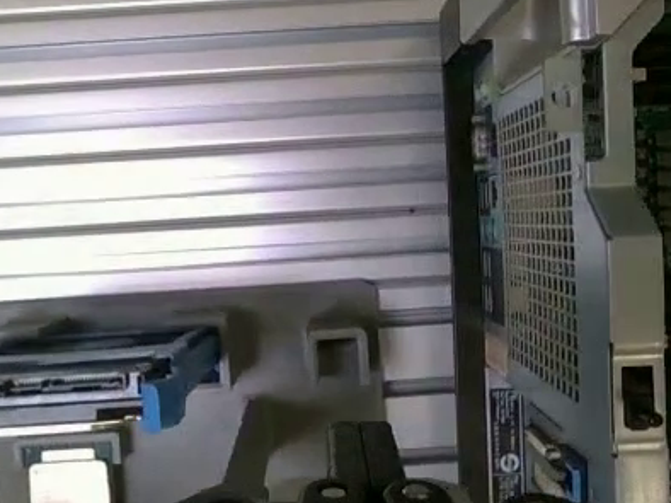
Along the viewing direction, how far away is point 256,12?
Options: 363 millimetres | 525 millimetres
363 millimetres
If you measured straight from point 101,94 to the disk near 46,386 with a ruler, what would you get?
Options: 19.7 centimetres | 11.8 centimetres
19.7 centimetres
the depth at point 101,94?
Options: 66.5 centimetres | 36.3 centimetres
36.3 centimetres
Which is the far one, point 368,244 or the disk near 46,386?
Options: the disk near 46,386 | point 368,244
point 368,244
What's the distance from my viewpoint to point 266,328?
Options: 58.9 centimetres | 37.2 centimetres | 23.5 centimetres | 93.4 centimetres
37.2 centimetres
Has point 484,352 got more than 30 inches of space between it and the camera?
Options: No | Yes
No
